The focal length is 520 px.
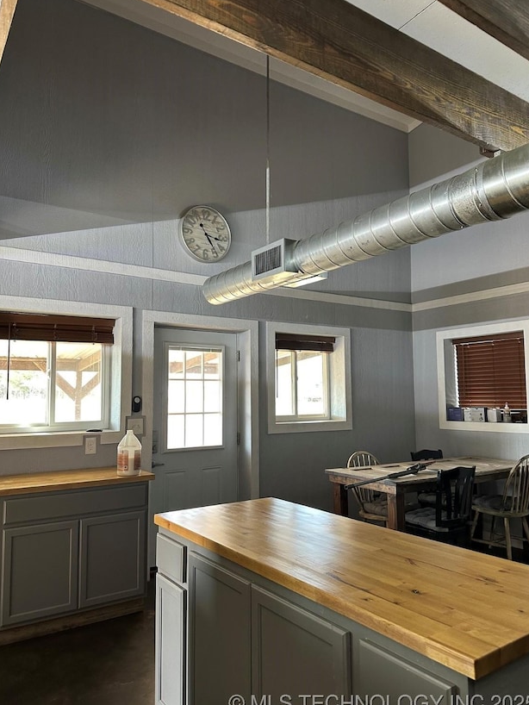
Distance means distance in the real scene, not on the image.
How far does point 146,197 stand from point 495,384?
3784 mm

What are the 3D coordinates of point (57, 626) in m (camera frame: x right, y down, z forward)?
(-1.33, 1.75, 3.32)

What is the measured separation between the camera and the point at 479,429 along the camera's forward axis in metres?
5.32

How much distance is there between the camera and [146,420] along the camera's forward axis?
4173mm

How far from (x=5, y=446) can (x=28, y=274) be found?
4.00 feet

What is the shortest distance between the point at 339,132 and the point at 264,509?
14.9 ft

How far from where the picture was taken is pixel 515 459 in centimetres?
500

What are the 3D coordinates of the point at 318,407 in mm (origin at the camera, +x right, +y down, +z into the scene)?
(563, 572, 5443)

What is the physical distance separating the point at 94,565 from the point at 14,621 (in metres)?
0.53

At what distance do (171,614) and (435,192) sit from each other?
7.43ft

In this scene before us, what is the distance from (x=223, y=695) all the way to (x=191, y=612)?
1.09 ft

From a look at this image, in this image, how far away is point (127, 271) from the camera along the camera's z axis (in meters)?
4.19

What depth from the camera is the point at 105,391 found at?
13.6 feet

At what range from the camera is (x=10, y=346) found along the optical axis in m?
3.74

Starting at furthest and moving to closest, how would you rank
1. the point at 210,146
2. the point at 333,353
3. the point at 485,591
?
the point at 333,353 > the point at 210,146 > the point at 485,591

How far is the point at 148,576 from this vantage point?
4.11 meters

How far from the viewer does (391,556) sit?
182cm

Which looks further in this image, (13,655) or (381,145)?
(381,145)

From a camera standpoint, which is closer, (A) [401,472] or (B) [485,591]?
(B) [485,591]

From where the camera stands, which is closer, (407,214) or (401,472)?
(407,214)

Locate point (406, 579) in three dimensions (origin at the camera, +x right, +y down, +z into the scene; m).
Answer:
(0.43, 0.69, 1.58)

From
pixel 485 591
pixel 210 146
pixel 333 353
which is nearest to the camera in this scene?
pixel 485 591

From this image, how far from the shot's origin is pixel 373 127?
601cm
